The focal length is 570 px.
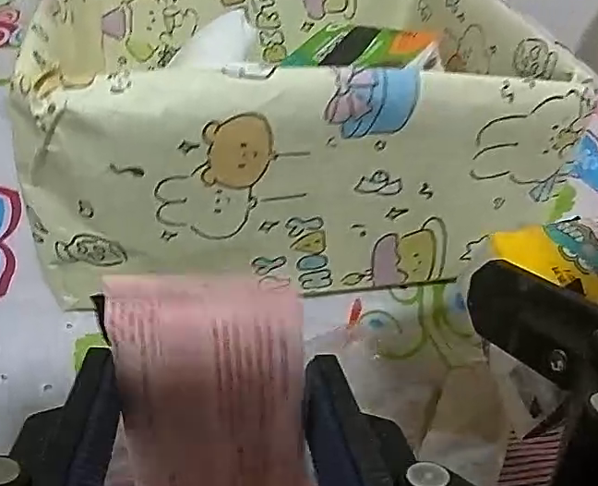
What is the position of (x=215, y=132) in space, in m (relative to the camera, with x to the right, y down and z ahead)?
(-0.021, -0.029, 0.144)

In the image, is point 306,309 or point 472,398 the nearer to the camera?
point 472,398

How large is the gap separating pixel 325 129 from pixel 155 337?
7.9 cm

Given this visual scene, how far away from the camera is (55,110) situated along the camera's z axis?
128mm

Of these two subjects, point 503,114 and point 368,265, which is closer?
point 503,114

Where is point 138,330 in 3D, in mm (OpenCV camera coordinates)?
(-30, 17, 104)

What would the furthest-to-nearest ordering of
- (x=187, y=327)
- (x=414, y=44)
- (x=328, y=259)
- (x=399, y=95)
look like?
1. (x=414, y=44)
2. (x=328, y=259)
3. (x=399, y=95)
4. (x=187, y=327)

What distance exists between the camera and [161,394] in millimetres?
109

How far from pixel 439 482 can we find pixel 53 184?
12.5cm

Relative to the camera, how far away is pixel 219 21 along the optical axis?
0.231 metres

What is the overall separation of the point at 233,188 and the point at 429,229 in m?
0.077

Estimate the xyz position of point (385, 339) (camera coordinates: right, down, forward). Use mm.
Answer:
(33, 36, 212)

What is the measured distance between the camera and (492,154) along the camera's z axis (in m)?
0.181

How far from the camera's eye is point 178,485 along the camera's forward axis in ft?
0.389

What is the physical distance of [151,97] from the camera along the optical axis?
0.135 meters

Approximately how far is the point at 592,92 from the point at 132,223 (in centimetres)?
16.1

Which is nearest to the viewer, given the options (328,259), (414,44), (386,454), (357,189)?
(386,454)

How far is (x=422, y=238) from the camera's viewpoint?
0.664ft

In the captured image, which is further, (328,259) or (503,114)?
(328,259)

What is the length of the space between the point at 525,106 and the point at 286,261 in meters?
0.095

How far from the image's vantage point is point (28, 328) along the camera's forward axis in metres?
0.189

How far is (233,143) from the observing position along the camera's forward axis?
0.148 m

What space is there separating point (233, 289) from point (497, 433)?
11.9cm
